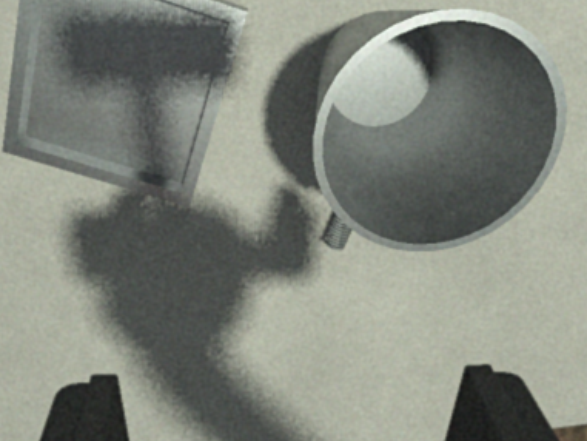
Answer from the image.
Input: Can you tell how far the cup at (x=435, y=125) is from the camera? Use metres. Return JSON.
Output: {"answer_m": 0.268}
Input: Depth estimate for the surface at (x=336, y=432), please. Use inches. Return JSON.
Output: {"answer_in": 15.4}
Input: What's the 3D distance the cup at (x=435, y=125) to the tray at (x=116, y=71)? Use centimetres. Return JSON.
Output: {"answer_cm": 15.2}
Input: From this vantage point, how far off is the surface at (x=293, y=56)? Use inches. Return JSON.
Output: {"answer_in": 11.0}
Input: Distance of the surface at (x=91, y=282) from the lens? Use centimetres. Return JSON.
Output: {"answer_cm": 32.8}
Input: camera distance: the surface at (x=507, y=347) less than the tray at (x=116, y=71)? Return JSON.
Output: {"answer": false}
